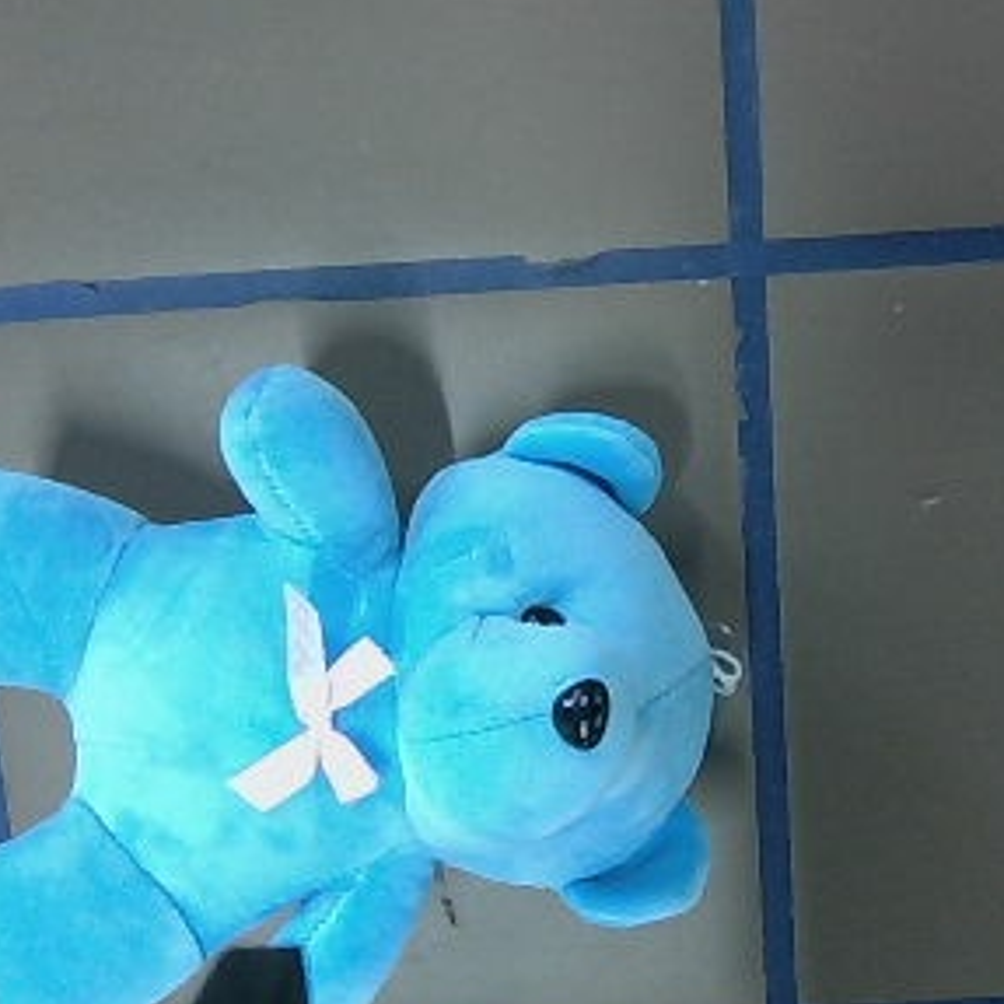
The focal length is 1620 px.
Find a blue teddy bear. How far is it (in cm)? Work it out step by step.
Pixel: (323, 708)
Edge pixels: (74, 736), (704, 642)
Size in pixels = √((704 - 74)² + (736 - 642)²) = 637 px
True size ≈ 16.8 cm
Depth = focal length × true size / size in pixels = 1620 × 16.8 / 637 = 42.7 cm
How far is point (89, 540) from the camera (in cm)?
42.9
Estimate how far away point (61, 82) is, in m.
0.456
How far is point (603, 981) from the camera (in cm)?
49.2
